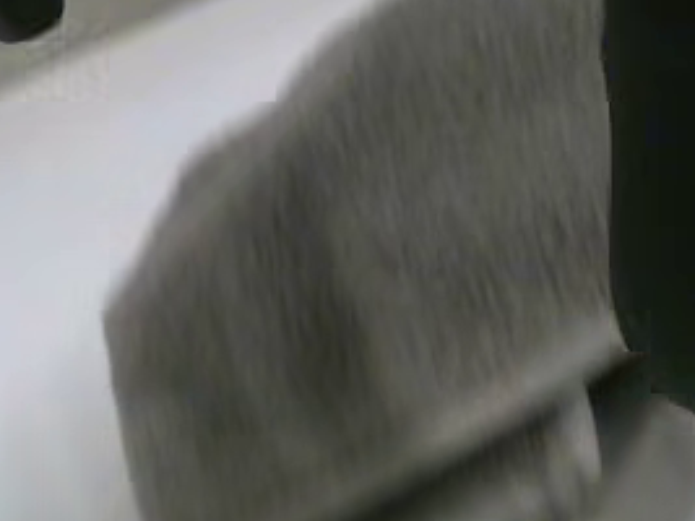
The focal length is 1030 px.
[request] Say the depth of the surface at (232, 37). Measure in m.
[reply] about 0.654 metres
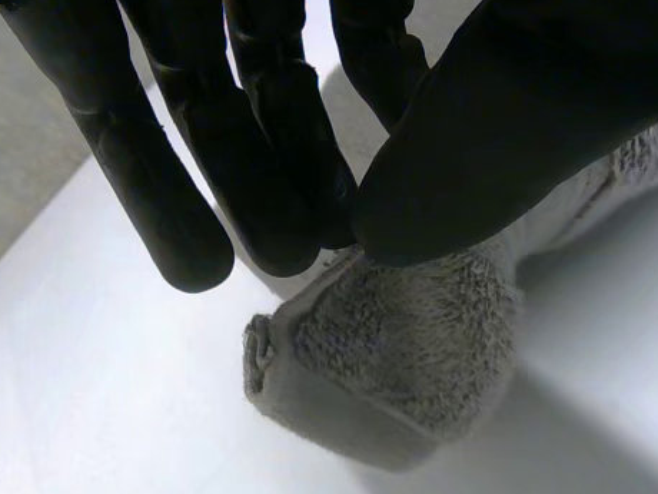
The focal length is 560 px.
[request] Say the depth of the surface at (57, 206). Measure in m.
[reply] about 0.684 metres
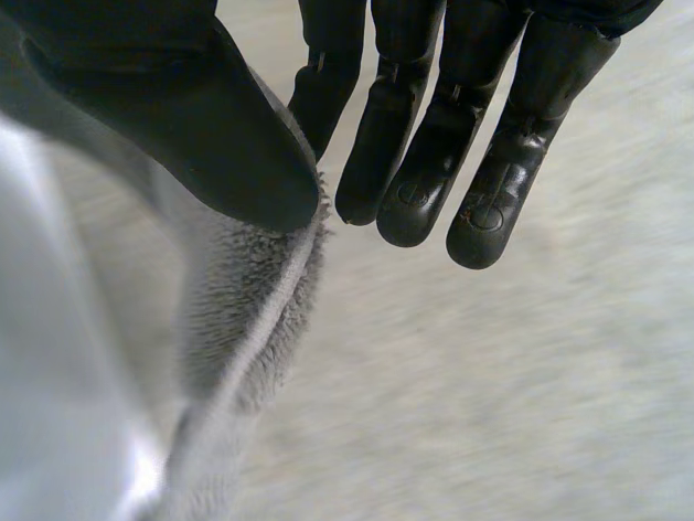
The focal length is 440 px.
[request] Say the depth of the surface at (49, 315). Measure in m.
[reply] about 0.516 metres
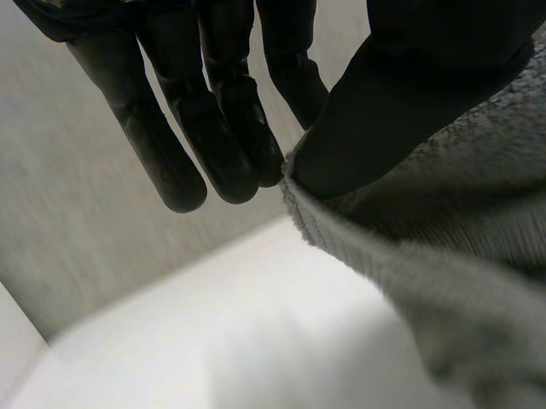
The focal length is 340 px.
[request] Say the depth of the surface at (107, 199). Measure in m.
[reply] about 0.583 metres
